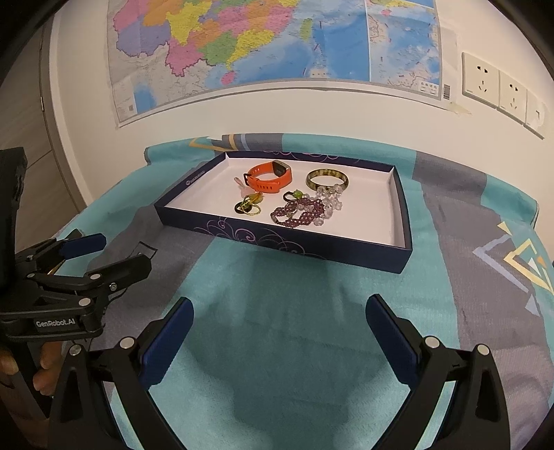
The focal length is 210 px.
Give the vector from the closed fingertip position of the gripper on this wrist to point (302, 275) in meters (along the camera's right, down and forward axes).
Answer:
(0.019, -0.005, 0.053)

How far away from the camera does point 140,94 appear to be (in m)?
0.411

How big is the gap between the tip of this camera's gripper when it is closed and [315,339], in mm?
44

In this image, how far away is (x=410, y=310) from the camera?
14.2 centimetres

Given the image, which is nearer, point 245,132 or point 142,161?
point 245,132

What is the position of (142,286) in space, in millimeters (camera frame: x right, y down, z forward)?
(-141, 48, 183)

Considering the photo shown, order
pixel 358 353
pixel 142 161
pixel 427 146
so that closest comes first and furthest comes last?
pixel 358 353
pixel 427 146
pixel 142 161

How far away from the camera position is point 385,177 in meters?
0.288

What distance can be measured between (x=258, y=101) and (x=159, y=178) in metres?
0.263

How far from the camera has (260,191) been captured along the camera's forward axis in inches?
11.38

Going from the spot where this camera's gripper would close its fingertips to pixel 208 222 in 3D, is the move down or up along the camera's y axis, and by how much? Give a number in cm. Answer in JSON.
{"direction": "up", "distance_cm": 5.5}

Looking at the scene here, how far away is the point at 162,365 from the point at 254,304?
0.103 meters

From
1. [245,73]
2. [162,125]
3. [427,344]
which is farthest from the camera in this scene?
[162,125]

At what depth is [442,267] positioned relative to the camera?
0.167 m

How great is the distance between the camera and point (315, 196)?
0.271 m

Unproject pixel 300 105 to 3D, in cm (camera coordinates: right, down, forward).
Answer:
(4.1, -25.1, 33.8)

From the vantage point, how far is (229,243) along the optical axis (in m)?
0.222

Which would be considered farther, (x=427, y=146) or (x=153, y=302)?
(x=427, y=146)

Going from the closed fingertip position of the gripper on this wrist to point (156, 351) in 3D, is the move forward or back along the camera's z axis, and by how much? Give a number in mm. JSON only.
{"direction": "back", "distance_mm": 65}

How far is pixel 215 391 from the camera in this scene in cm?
11.2

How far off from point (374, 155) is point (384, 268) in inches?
9.71

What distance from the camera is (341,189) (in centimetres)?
25.1

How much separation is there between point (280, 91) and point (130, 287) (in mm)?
399

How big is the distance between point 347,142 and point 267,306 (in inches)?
12.59

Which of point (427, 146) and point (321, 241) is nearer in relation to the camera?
point (321, 241)

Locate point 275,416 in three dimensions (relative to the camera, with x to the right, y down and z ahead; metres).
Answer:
(-0.002, 0.110, 0.098)

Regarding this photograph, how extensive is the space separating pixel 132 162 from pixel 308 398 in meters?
0.842
